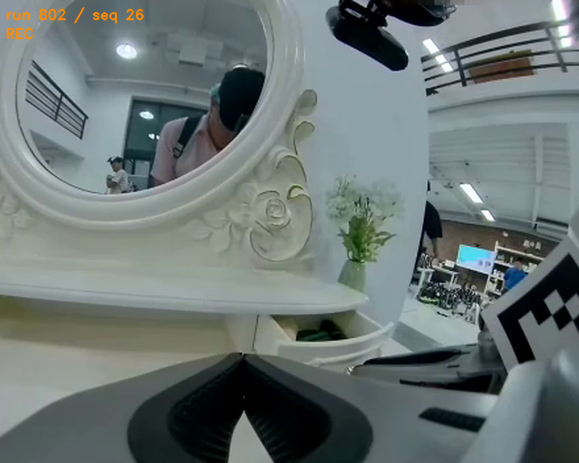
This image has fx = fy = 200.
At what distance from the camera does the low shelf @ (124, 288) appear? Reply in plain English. The low shelf @ (124, 288) sits about 14cm away.
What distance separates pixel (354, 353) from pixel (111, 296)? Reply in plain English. 24cm or so.
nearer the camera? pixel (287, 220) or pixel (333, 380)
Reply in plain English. Pixel (333, 380) is nearer.
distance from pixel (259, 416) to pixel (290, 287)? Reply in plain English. Close to 19cm.
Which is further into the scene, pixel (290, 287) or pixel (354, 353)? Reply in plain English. That's pixel (290, 287).
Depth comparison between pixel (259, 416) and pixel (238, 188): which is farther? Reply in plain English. The farther one is pixel (238, 188).
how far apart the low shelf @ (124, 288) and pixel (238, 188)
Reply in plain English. My estimate is 21cm.
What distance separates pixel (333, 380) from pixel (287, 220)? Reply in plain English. Around 26cm, point to point.
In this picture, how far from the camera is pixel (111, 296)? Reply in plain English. 13cm from the camera.
